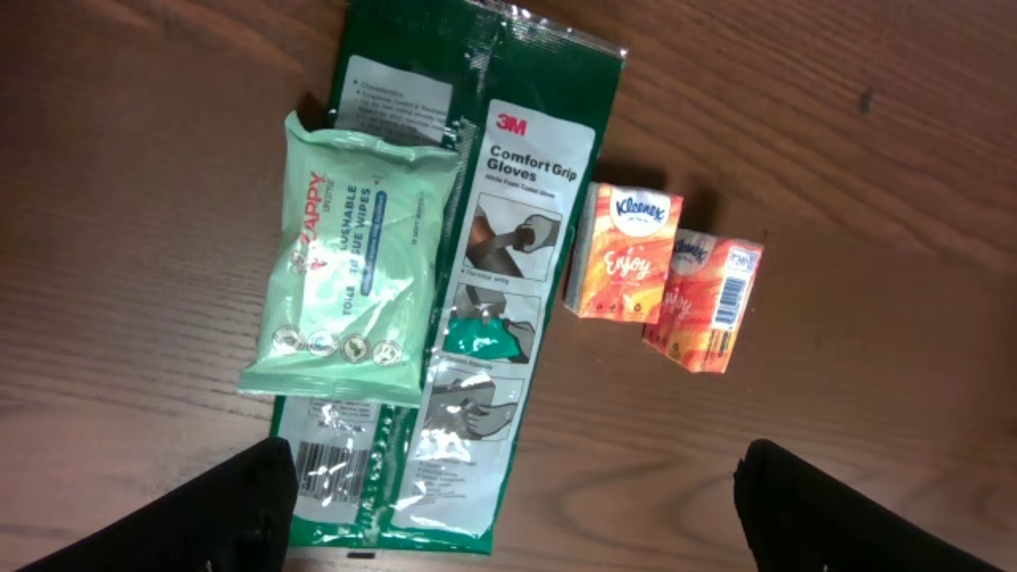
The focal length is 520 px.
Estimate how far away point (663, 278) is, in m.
0.290
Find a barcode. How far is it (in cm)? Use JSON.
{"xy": [329, 466], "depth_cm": 27.2}
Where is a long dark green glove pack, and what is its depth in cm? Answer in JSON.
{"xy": [467, 78], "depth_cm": 24.9}
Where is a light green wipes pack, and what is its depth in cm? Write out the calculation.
Location: (369, 188)
Opposite edges: (329, 396), (375, 136)
Size in the image = sqrt((375 - 329)**2 + (396 - 136)**2) = 264 px
Real size ~ 12.5 cm
Distance from the camera = focal length * real size / size in the image = 520 * 12.5 / 264 = 24.6 cm
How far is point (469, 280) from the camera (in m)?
0.267
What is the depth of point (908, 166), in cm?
35.7
